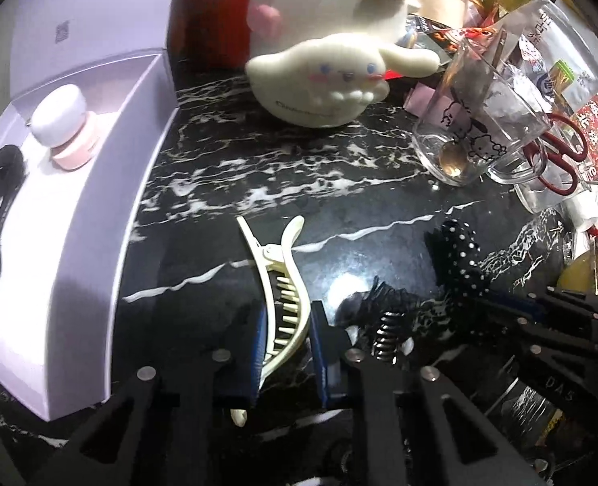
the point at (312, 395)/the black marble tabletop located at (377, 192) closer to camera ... point at (312, 395)
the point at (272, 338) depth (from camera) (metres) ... 0.124
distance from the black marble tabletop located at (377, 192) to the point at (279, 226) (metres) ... 0.076
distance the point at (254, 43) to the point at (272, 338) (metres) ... 0.170
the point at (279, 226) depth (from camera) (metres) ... 0.150
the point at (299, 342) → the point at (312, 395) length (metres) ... 0.036
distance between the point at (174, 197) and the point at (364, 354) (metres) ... 0.141
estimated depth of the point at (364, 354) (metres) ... 0.079
